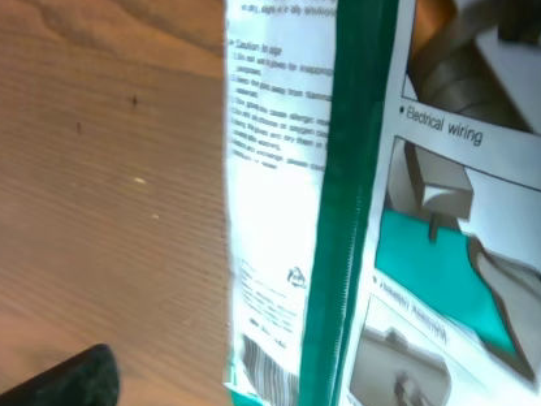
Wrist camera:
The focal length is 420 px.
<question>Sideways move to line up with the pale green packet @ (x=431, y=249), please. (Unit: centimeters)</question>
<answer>3.4 centimeters to the right</answer>
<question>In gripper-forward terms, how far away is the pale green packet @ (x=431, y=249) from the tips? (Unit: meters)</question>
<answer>Around 0.044 meters</answer>
